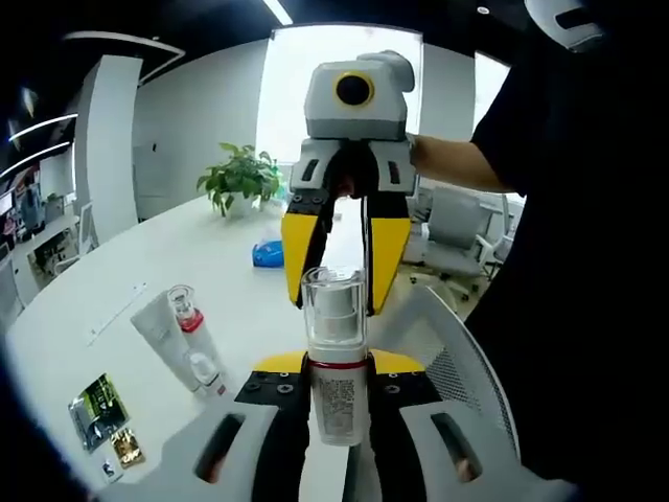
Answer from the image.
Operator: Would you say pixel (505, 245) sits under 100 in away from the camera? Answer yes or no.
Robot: Yes
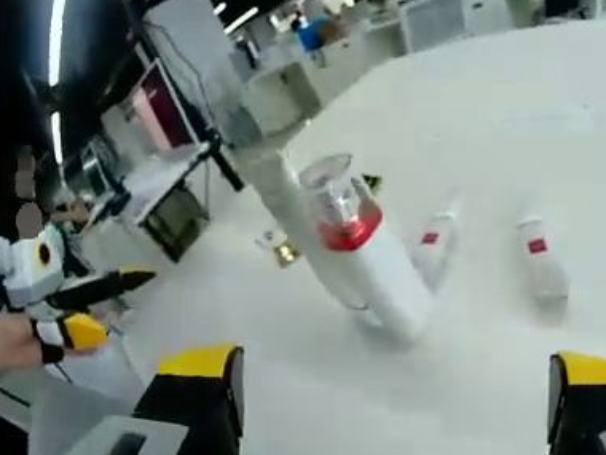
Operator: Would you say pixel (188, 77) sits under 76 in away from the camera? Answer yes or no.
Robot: No
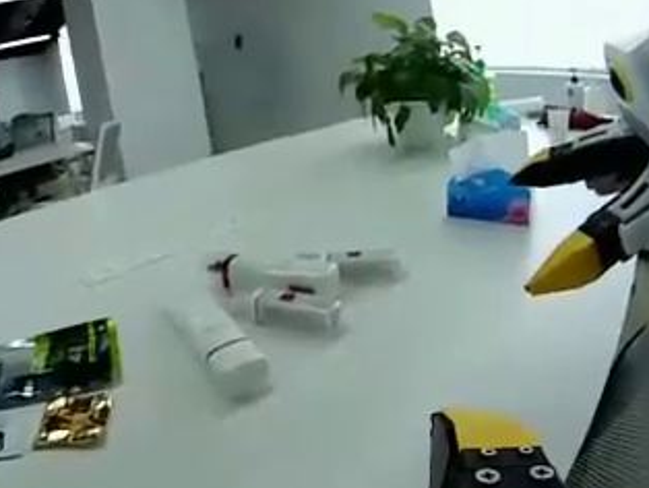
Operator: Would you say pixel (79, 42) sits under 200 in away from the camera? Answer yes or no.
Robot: Yes
